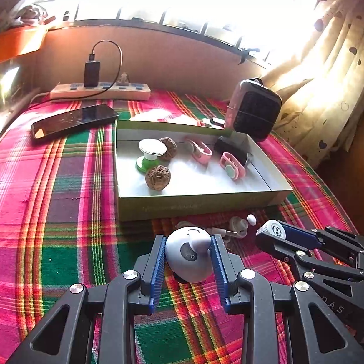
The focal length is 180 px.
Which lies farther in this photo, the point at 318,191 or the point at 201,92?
the point at 201,92

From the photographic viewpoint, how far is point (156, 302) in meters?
0.07

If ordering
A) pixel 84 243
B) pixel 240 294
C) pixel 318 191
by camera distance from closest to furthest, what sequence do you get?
pixel 240 294 → pixel 84 243 → pixel 318 191

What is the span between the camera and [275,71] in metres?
0.50

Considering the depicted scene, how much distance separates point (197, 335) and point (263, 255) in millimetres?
119

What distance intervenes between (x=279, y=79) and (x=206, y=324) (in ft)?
2.40

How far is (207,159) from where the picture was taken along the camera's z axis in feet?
0.89

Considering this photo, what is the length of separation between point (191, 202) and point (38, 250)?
159 millimetres

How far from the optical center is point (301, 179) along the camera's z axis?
14.06 inches

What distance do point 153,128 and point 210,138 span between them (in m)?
0.10

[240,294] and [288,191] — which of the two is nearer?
[240,294]

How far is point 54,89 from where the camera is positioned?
1.051 ft

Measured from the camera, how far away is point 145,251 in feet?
0.51

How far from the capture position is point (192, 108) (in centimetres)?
46.2

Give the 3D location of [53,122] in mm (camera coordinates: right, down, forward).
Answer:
(-221, -106, 243)

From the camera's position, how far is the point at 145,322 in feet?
0.36

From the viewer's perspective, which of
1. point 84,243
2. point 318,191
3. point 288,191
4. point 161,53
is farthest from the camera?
point 161,53

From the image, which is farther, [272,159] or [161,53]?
[161,53]

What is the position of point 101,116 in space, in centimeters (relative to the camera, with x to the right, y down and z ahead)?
(-14.2, -11.7, 28.6)

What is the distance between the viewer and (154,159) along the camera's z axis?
0.22 meters

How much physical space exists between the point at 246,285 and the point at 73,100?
468 mm

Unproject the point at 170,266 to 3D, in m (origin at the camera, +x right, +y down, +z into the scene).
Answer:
(-0.008, 0.056, 0.110)

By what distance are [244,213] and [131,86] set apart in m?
0.40
